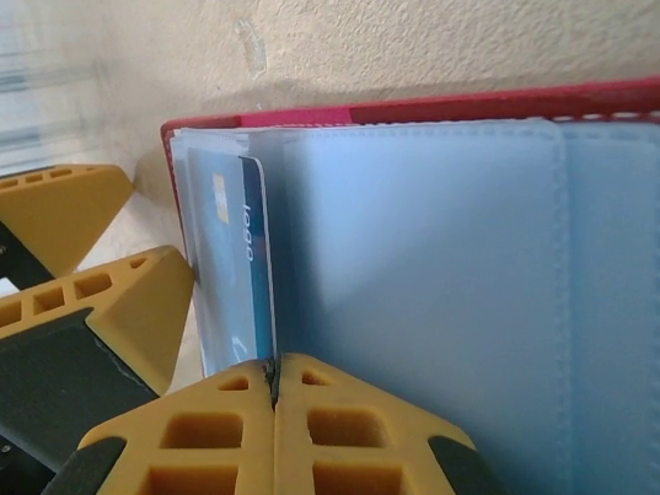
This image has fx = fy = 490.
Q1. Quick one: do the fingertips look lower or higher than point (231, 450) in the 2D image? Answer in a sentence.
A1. In the 2D image, the fingertips appear higher than point (231, 450).

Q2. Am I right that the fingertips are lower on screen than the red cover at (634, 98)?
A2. Yes.

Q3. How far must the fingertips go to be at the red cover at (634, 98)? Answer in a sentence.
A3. From the end effector fingertips to the red cover at (634, 98) it is 73 millimetres.

